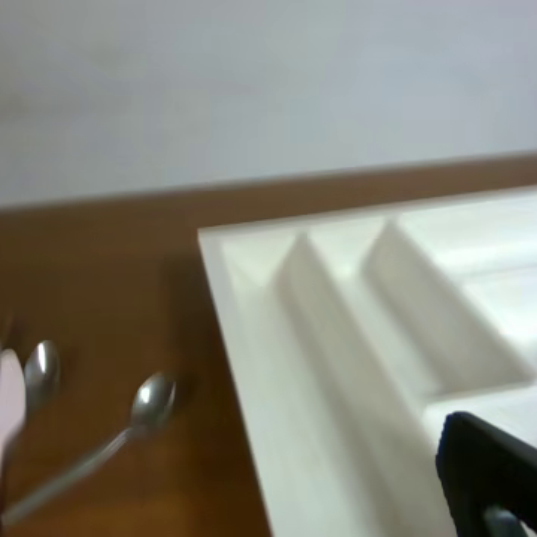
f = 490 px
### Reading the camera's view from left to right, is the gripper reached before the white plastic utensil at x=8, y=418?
no

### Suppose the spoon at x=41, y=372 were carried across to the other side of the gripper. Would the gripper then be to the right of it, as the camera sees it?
no

